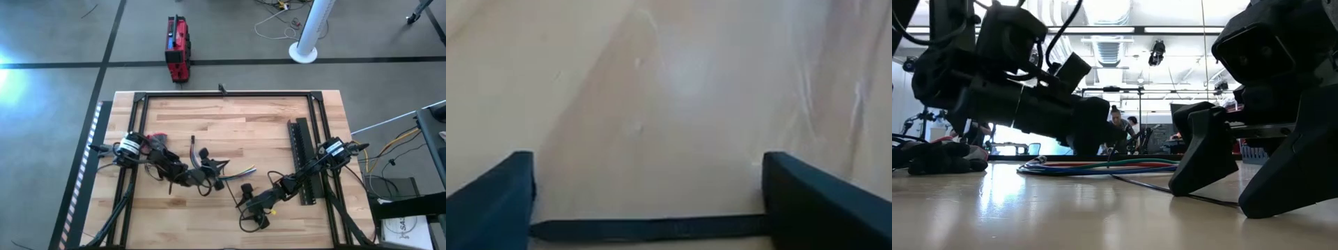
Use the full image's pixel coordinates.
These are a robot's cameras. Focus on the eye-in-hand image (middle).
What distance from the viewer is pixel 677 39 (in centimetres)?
13.6

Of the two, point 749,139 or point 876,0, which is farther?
point 876,0

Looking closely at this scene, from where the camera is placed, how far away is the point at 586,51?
0.428ft

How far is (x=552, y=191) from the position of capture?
4.22 inches

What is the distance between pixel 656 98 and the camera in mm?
124

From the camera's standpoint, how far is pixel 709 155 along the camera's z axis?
0.117m

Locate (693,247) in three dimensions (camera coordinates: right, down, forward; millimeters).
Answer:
(5, 26, 104)

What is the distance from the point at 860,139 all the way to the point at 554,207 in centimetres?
7.7

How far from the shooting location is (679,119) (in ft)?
0.398

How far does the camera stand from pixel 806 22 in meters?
0.145

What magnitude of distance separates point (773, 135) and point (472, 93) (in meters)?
0.077

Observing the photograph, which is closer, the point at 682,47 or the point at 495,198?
the point at 495,198

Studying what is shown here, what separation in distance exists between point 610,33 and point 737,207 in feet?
0.198

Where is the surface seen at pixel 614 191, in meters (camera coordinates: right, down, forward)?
(-0.012, 0.015, 0.109)

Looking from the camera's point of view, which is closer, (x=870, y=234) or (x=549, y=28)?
(x=870, y=234)

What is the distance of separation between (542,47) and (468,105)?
0.026m

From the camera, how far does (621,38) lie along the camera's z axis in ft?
0.441
